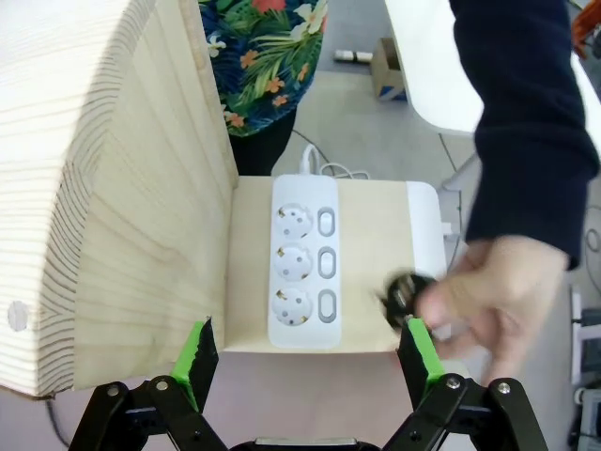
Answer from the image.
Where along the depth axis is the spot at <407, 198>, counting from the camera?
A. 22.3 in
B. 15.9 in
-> B. 15.9 in
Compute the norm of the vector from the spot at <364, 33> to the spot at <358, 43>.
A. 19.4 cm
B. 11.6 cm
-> B. 11.6 cm
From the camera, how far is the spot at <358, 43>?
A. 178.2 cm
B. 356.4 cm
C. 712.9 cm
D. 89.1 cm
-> A. 178.2 cm
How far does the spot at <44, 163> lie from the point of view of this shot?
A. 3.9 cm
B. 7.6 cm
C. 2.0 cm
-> B. 7.6 cm
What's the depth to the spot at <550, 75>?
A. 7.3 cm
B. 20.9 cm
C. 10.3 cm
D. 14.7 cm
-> D. 14.7 cm
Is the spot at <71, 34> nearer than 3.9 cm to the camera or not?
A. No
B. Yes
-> A. No
